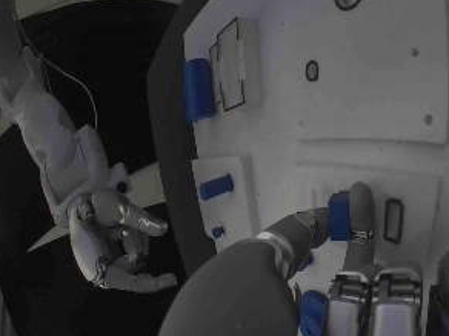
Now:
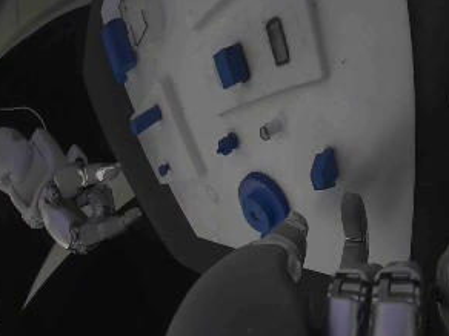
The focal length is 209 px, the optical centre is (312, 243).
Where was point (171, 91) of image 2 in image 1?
[249, 172]
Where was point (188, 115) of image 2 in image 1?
[261, 205]
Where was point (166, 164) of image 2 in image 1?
[221, 228]
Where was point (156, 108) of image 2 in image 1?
[228, 178]
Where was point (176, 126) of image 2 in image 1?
[246, 208]
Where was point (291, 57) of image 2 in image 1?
[400, 241]
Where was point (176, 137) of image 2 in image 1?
[242, 217]
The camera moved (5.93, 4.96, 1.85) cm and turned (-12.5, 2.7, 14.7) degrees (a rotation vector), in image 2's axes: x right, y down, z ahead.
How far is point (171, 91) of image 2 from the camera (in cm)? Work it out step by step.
Match in image 1: (249, 172)
Lens distortion: too large to triangulate
Estimated depth ~ 17.4 cm
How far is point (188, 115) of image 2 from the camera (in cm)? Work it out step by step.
Match in image 1: (261, 205)
Lens distortion: too large to triangulate
Estimated depth ~ 19.1 cm
